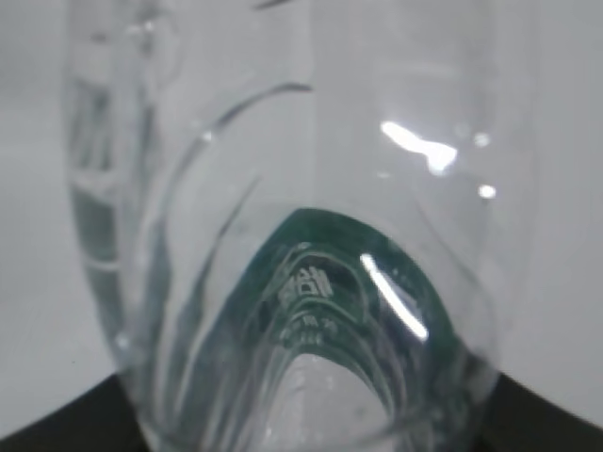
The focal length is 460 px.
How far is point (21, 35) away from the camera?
18.7 centimetres

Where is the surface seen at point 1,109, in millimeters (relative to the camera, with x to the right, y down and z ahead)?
(-119, -39, 183)

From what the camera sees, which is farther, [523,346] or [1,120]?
[523,346]

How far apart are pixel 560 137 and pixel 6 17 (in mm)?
372

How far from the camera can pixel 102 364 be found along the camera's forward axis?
27.3cm

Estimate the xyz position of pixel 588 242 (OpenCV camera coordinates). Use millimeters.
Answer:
(226, 27, 369)

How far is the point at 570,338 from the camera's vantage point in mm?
373

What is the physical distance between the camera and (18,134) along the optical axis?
193mm

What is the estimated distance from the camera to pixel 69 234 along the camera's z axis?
233 mm

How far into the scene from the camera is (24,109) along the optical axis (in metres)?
0.195

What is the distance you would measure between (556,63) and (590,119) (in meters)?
0.052

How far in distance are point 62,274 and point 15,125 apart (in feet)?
0.255

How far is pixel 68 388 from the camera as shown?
246mm

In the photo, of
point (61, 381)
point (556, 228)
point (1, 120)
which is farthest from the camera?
point (556, 228)

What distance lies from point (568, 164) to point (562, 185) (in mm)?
17

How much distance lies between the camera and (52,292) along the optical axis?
0.225 m

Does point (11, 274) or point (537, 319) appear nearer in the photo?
point (11, 274)

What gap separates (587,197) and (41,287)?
0.382m

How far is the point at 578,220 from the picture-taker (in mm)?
370

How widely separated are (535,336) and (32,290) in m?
0.354

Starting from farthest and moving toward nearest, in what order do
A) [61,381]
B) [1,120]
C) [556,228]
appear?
[556,228] > [61,381] > [1,120]

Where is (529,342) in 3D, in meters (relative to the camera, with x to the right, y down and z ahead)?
(0.180, 0.107, 0.373)
